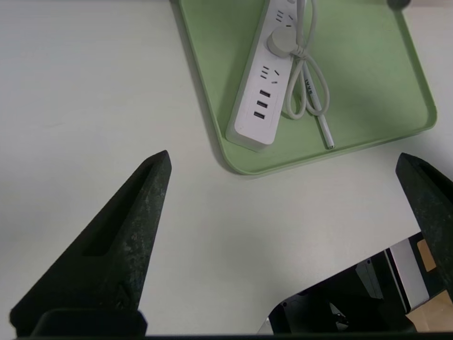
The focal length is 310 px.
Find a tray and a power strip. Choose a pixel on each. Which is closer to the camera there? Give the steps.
Tray: pixel (382, 109), depth ≈ 45.7 cm
Power strip: pixel (260, 96), depth ≈ 33.9 cm
Depths: 33.9 < 45.7
Closer: power strip
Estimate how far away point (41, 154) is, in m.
0.27
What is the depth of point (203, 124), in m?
0.34
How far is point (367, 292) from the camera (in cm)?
50.6
